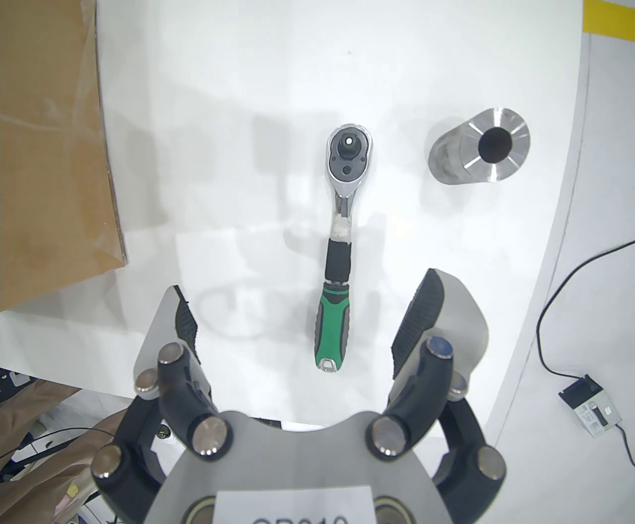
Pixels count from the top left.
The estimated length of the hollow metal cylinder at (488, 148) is 0.058 meters.
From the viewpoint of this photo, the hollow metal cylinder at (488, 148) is 0.126 meters away.
